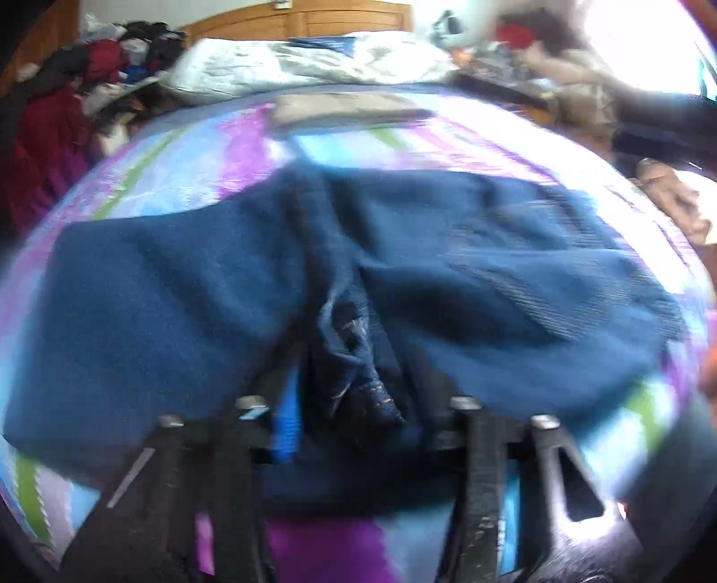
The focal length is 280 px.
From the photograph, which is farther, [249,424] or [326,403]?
[326,403]

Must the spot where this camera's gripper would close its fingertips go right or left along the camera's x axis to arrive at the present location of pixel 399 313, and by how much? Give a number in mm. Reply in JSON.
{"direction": "right", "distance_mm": 23}

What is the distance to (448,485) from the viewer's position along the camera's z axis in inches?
3.35

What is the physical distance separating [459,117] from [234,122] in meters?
0.541

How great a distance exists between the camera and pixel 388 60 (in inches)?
36.60

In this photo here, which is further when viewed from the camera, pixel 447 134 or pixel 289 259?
pixel 447 134

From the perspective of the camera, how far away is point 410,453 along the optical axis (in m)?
0.095

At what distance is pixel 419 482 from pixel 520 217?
211 mm

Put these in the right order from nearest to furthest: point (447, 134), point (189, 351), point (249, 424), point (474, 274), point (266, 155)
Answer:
1. point (249, 424)
2. point (189, 351)
3. point (474, 274)
4. point (266, 155)
5. point (447, 134)

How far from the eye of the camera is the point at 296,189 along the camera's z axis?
198 millimetres

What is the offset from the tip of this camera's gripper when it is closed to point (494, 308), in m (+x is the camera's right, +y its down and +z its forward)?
(0.073, -0.024, 0.000)

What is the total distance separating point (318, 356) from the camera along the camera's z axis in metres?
0.121

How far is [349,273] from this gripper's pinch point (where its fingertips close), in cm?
5.0

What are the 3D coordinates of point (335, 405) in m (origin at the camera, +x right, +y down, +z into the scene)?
(-0.008, 0.050, 0.111)

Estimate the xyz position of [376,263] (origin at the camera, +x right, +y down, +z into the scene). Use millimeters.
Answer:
(13, -14, 162)

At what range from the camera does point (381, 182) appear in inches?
8.94

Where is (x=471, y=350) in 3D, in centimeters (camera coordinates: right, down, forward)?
(5.5, 3.0, 12.0)

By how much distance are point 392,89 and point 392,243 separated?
948 millimetres

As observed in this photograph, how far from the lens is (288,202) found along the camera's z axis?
0.615 feet

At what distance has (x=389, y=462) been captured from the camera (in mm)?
95

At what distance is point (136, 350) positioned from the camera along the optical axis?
11.4 cm

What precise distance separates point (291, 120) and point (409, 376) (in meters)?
0.441

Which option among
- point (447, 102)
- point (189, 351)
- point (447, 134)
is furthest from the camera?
point (447, 102)

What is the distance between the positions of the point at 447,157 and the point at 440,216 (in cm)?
20.8

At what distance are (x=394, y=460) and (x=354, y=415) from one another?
0.085 feet

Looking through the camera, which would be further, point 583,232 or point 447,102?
point 447,102

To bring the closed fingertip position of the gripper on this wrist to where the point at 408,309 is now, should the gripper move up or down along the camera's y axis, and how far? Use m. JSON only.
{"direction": "up", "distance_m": 0.023}
